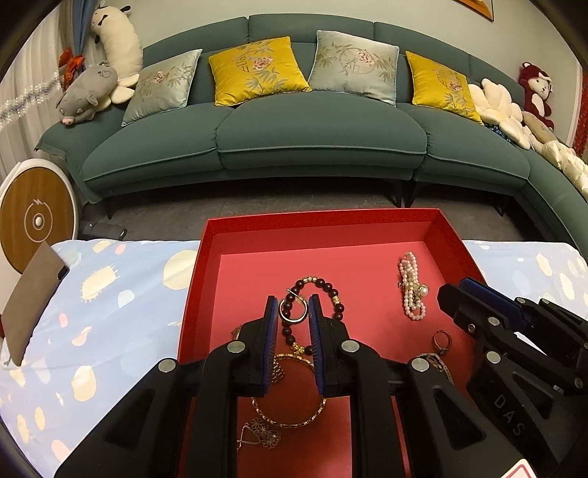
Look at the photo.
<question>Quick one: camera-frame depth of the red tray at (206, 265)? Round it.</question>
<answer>18 cm</answer>
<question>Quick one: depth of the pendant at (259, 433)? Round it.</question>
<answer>12 cm</answer>
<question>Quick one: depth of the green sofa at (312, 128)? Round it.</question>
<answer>62 cm</answer>
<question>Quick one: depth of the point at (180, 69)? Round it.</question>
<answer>75 cm</answer>
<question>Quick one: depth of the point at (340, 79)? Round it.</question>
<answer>80 cm</answer>
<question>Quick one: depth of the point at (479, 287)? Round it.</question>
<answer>11 cm</answer>
